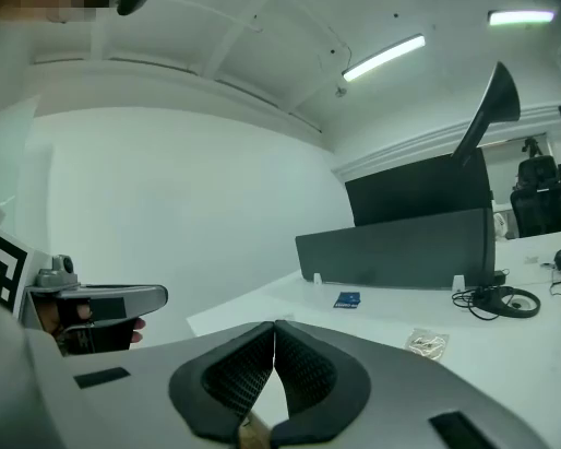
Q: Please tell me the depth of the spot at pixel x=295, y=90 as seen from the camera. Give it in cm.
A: 259.4 cm.
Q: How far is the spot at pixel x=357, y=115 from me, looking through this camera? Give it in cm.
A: It's roughly 294.5 cm from the lens.
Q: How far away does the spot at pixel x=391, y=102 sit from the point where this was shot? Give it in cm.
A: 238.7 cm from the camera.
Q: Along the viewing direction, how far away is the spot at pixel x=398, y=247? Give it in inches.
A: It's 19.9 in away.
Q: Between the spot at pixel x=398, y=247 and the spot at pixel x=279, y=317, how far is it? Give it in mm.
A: About 488 mm.
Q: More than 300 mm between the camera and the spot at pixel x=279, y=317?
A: yes
